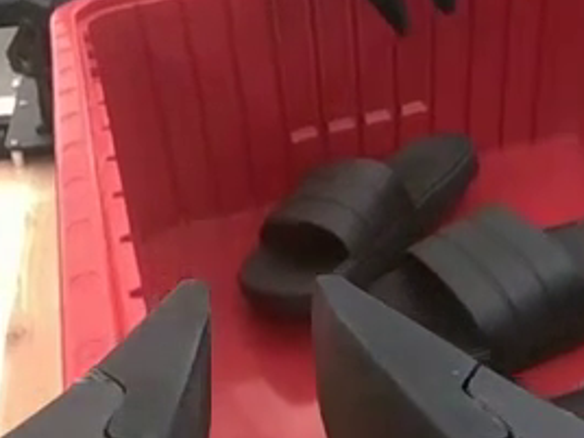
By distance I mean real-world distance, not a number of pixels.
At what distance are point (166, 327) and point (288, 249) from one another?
0.418 m

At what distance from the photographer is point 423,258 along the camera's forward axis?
457 millimetres

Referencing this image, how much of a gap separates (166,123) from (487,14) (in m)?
0.266

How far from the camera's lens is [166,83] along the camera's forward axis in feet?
1.713

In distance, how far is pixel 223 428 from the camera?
0.412 metres

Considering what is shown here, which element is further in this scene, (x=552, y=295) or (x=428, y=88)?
(x=428, y=88)

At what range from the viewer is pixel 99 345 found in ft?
0.627

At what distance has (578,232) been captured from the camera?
49.3cm

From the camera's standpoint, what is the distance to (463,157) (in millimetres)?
557

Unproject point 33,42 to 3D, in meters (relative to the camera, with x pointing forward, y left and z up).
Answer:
(0.660, 0.251, 0.172)

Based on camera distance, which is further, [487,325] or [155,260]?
[155,260]

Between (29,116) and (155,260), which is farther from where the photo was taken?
(29,116)

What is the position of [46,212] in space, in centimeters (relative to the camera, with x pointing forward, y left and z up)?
(62.3, 22.2, 0.6)

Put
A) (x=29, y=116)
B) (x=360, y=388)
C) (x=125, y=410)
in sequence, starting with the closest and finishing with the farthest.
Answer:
1. (x=125, y=410)
2. (x=360, y=388)
3. (x=29, y=116)

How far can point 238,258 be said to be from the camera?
54.8 cm

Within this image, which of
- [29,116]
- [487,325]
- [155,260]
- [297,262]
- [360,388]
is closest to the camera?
[360,388]

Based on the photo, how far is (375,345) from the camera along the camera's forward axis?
0.084m

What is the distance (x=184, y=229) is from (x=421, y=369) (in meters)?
0.514

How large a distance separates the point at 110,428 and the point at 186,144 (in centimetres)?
50.3

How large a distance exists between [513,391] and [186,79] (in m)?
0.478

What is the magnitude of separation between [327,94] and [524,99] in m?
0.176

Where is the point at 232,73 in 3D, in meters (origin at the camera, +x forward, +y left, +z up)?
(0.535, 0.046, 0.111)

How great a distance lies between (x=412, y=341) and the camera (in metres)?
0.086
